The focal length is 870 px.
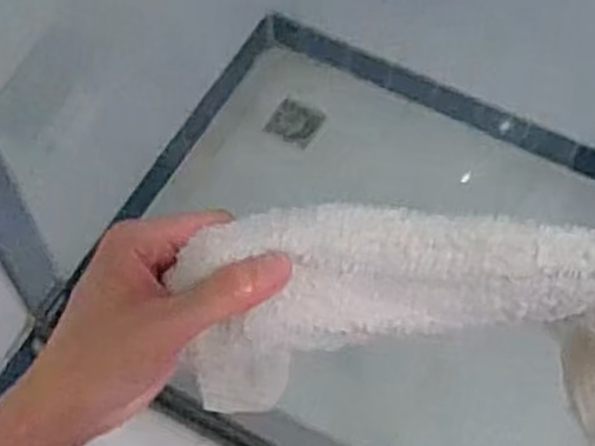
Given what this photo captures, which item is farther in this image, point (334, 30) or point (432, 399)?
point (334, 30)

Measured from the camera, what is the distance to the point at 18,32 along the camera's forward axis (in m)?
1.044

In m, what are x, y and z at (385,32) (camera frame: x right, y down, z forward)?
(0.165, -0.362, 1.720)

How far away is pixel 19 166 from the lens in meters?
1.143

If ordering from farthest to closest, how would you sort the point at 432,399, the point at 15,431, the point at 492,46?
the point at 492,46 → the point at 432,399 → the point at 15,431

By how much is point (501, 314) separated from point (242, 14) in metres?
1.395

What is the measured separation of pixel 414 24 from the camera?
1.705 meters

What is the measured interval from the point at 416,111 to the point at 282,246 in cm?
140.3

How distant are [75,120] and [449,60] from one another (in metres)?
0.798

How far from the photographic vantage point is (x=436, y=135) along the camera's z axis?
1.674 meters

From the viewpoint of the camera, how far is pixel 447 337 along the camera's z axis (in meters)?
1.386

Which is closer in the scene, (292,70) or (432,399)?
(432,399)

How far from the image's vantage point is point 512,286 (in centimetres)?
36.6

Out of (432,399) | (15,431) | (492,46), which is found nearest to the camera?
(15,431)

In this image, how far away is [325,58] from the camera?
175.3 cm

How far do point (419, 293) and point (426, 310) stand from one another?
0.039 ft

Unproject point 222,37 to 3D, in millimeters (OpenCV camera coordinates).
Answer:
(-145, -354, 1695)

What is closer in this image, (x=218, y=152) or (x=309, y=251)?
(x=309, y=251)

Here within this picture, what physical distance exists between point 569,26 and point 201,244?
4.539 ft

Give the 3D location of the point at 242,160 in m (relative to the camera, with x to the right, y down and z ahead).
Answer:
(-0.111, -0.124, 1.760)

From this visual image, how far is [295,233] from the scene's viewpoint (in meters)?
0.359

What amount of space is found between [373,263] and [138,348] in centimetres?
10.6

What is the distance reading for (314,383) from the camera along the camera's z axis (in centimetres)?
138.8
